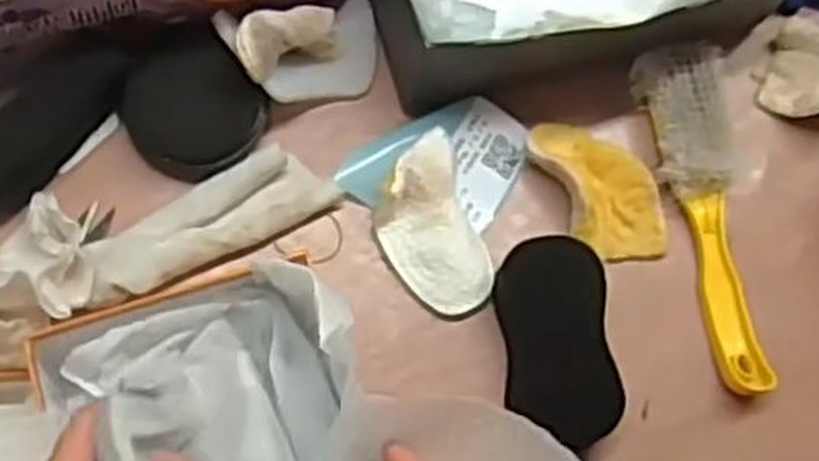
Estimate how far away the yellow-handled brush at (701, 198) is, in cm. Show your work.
Edge pixels: (674, 49), (735, 399)
True span across the line of sight ~ 22.6 cm
Apparent span = sqrt((735 - 674)**2 + (399 - 49)**2) = 355 px
Focal length ~ 1020 px
Distance from the camera = focal length * true span / apparent span = 1020 * 22.6 / 355 = 64.9 cm
